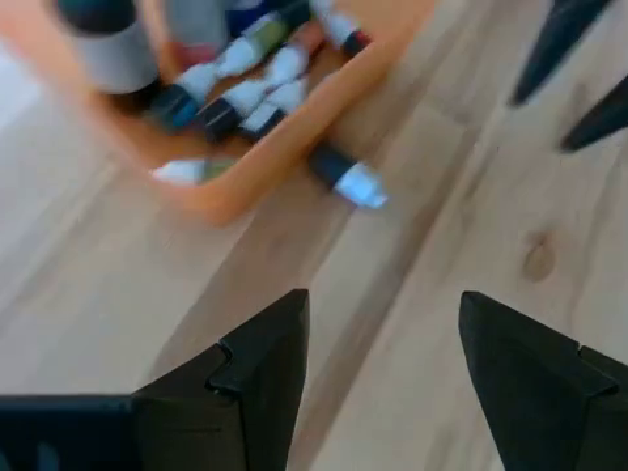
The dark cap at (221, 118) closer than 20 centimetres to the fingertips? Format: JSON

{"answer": true}

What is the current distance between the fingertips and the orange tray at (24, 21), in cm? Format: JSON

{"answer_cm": 19.6}

